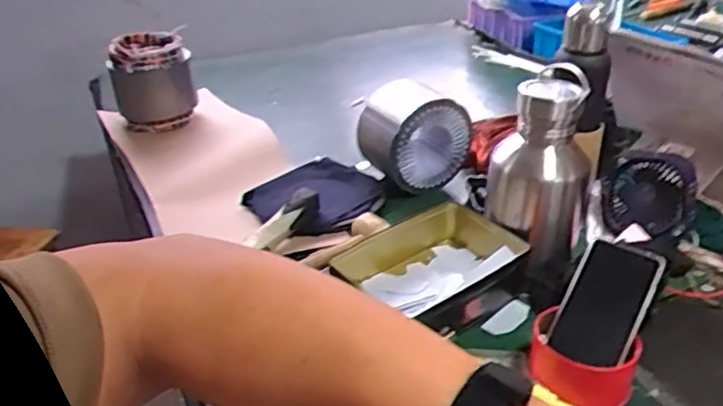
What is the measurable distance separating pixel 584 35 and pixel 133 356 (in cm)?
74.9

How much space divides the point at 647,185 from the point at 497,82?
0.610m

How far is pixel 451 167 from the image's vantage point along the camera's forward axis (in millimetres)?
1063

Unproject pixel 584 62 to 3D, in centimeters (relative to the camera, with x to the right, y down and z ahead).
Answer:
(29.6, -18.6, 88.3)

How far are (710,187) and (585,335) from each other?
14.31 inches

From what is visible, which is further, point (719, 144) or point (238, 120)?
point (238, 120)

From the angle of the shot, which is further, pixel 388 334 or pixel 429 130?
pixel 429 130

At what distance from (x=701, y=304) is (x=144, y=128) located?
1.006 metres

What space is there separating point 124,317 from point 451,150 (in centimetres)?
79.2

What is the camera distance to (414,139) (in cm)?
99.9

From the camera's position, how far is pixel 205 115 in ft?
4.375

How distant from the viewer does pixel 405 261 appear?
877 millimetres

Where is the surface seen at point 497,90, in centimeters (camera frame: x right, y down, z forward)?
(28.8, -23.9, 141.3)

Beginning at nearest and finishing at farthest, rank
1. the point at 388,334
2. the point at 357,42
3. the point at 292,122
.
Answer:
1. the point at 388,334
2. the point at 292,122
3. the point at 357,42

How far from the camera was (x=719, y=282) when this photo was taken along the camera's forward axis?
84.0 centimetres

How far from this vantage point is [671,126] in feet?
3.208

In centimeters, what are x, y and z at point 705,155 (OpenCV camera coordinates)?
(48.4, -6.8, 93.6)

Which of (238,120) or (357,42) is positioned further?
(357,42)

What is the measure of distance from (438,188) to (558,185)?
0.967 feet

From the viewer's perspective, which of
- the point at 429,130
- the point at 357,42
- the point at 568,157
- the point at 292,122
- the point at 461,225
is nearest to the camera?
the point at 568,157

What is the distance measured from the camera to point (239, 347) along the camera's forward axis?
301mm

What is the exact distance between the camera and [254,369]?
30.1cm

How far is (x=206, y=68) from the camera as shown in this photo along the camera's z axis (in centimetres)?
170.6
